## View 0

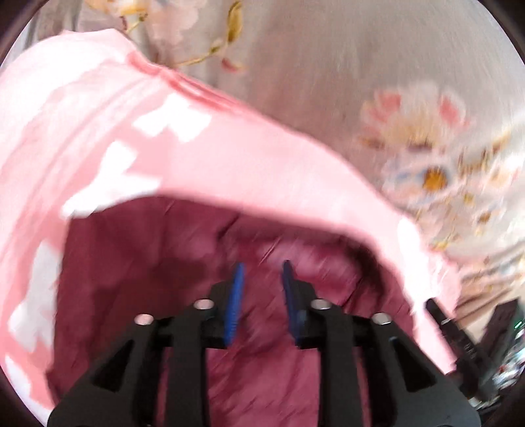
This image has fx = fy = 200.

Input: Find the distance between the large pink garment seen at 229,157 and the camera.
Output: 11.3 in or so.
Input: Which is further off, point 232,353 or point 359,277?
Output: Farther: point 359,277
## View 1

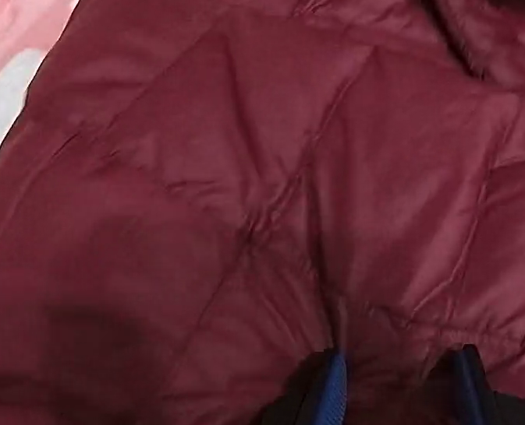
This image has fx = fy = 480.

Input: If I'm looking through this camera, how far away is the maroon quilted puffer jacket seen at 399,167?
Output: 5.4 in.
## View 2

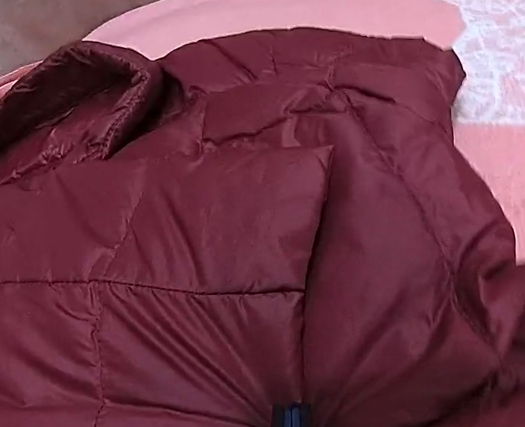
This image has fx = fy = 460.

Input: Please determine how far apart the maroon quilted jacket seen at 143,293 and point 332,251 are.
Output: About 2.3 in.
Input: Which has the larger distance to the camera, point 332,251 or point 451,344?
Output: Point 332,251 is more distant.
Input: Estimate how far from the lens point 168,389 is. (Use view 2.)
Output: Around 4.8 in.
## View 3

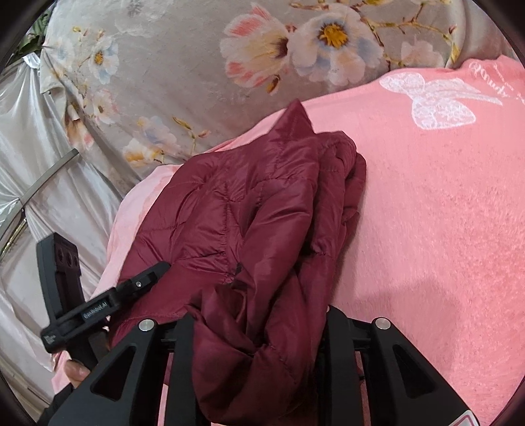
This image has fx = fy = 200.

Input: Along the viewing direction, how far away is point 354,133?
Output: 10.1 in from the camera.
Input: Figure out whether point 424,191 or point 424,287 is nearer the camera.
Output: point 424,287
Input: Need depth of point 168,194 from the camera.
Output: The camera is 8.8 in from point 168,194.
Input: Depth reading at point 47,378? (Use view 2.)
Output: 5.1 in from the camera.
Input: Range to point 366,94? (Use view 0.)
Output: 8.7 in or so.
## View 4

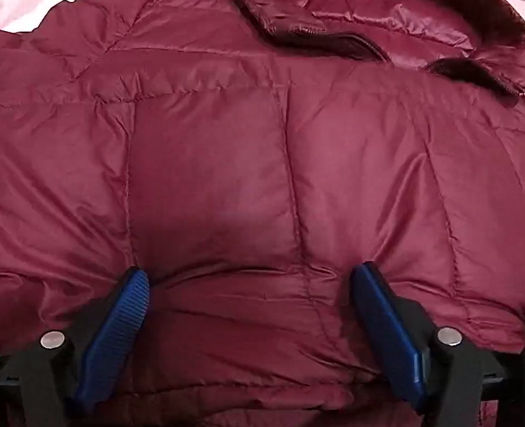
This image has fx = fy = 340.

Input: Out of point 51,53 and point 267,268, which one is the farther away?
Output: That's point 51,53.
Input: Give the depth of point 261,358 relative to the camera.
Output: It's roughly 3.8 in from the lens.
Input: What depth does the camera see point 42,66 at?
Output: 6.3 in.
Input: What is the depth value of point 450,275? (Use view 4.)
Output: 4.7 in, roughly.
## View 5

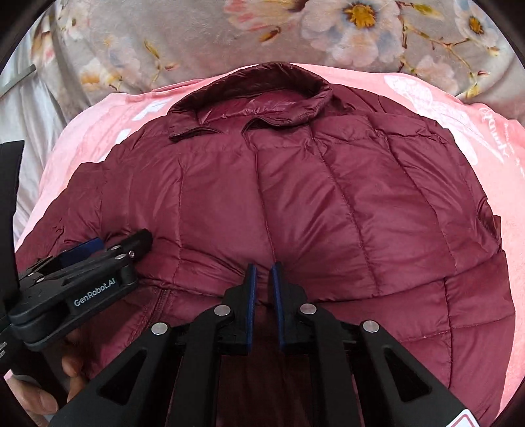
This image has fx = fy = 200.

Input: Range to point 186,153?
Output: It's 7.1 in away.
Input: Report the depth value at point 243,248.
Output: Roughly 4.6 in from the viewpoint.
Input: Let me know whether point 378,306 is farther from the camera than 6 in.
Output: Nope
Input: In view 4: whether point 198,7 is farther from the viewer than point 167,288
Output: Yep
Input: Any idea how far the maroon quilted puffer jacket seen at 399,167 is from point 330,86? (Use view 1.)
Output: Approximately 1.6 in.
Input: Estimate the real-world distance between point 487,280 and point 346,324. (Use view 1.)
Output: Roughly 1.6 in.
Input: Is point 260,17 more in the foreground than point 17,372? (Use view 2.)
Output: Nope
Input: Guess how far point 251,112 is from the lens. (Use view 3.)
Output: Its depth is about 19.1 in.
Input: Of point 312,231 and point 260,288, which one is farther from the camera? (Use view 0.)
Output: Point 312,231 is the more distant one.
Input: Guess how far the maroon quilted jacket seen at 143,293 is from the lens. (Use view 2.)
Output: I'd say 5.4 in.
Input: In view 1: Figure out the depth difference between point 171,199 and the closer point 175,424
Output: Point 171,199 sits 1.2 in further back.
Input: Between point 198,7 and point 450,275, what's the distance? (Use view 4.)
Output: Straight line: 8.8 in.
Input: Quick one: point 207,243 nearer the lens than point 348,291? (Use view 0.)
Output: Yep
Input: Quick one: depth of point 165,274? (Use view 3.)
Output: It's roughly 6.5 in from the lens.
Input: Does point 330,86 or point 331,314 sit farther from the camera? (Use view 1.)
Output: Point 330,86, I'd say.
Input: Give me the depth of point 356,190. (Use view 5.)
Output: Looks like 4.8 in.
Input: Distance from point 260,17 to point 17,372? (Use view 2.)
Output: Around 12.3 in.
